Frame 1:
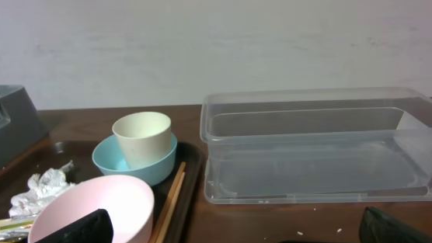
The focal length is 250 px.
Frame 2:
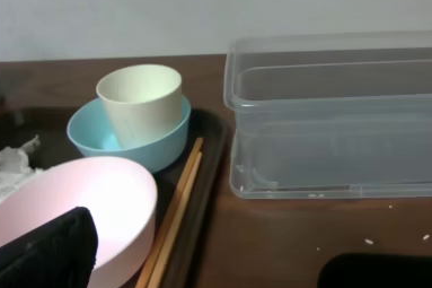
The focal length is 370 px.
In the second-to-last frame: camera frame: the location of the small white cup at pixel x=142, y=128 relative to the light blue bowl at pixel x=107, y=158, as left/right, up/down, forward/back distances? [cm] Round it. right 5 cm, up 4 cm, forward 0 cm
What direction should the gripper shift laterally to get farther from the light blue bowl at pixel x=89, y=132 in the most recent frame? right
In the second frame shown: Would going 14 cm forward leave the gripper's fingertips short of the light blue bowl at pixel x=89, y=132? yes
